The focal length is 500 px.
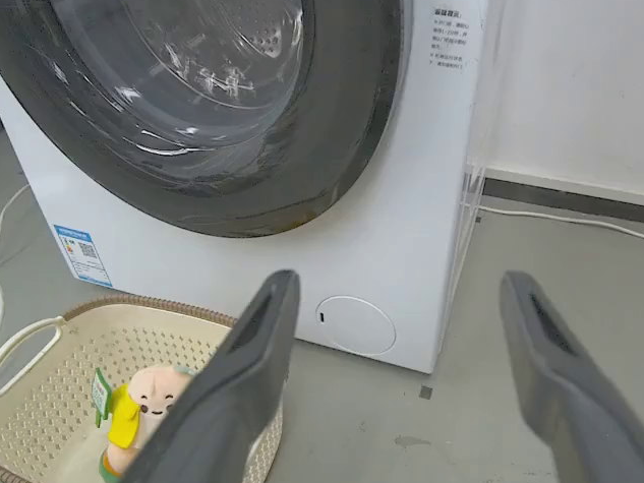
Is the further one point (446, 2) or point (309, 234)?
point (309, 234)

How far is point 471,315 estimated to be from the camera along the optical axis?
0.800 metres

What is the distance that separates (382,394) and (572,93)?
654 mm

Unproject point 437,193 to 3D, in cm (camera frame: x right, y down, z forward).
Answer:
(11.7, -4.9, 49.9)

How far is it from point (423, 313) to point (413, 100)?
27.1cm

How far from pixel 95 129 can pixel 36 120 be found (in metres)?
0.083

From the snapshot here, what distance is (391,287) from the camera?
603mm

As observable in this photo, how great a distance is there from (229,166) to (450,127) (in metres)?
0.234

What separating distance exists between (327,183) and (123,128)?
0.266 metres

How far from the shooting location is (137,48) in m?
0.608

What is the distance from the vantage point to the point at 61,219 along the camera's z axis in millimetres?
780

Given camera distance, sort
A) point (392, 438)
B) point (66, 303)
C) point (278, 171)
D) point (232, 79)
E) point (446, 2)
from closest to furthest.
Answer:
point (446, 2), point (278, 171), point (232, 79), point (392, 438), point (66, 303)

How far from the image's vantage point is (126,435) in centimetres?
53.0

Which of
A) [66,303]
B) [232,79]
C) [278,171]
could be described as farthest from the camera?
[66,303]

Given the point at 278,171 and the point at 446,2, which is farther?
the point at 278,171

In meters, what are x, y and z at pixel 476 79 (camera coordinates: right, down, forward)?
(0.133, -0.141, 0.423)

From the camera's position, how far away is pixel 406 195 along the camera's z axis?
1.692 ft

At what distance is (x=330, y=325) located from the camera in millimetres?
690

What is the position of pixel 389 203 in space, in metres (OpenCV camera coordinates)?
(0.072, -0.041, 0.531)

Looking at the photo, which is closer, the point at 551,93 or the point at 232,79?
the point at 232,79

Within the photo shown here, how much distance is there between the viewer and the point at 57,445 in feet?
2.061

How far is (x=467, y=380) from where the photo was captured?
0.697 m

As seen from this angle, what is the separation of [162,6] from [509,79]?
0.636 metres
